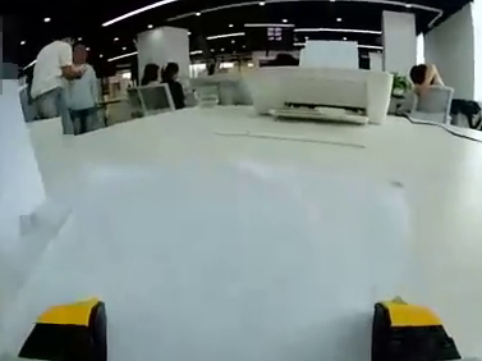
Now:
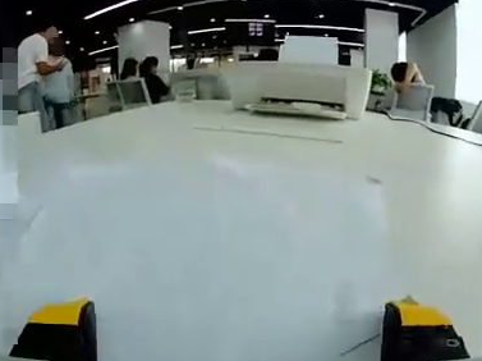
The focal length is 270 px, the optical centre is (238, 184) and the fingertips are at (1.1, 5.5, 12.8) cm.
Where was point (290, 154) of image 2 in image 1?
[314, 158]
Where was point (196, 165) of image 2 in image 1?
[221, 169]
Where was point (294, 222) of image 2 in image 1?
[318, 224]
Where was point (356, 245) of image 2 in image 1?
[377, 247]
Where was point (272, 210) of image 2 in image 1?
[297, 213]
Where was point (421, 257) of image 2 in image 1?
[438, 260]
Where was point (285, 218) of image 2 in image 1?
[310, 220]
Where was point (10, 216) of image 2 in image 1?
[32, 218]
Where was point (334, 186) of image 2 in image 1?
[357, 189]
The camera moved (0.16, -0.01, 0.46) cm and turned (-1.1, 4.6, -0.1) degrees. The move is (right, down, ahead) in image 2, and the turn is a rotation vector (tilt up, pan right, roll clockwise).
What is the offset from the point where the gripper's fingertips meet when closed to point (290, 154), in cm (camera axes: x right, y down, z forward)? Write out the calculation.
In image 1: (314, 158)
Lens distortion: small
Corrected for the turn = (314, 158) rotated by (1.1, -4.6, 0.1) degrees = (291, 153)
Disparity in x = 291 − 290 = 1 px, too small to triangulate
Depth by eye ≈ 35.8 cm
Right of the camera ≈ 7.1 cm
Down from the camera ≈ -4.1 cm
Offset = (right, down, depth) − fingertips = (7.1, -4.1, 35.8) − (1.1, 5.5, 12.8) = (6.0, -9.6, 23.0) cm
Between the fingers? no
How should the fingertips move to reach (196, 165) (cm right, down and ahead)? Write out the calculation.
In image 1: (221, 169)
Lens distortion: small
Corrected for the turn = (221, 169) rotated by (1.1, -4.6, 0.1) degrees = (199, 164)
Disparity in x = 199 − 196 = 3 px, too small to triangulate
Depth by eye ≈ 30.9 cm
Right of the camera = (x − centre x) × depth ÷ focal length = (196 − 238) × 30.9 ÷ 270 = -4.8 cm
Down from the camera = (y − centre y) × depth ÷ focal length = (165 − 184) × 30.9 ÷ 270 = -2.2 cm
Offset = (right, down, depth) − fingertips = (-4.8, -2.2, 30.9) − (1.1, 5.5, 12.8) = (-5.9, -7.7, 18.1) cm
Between the fingers? no
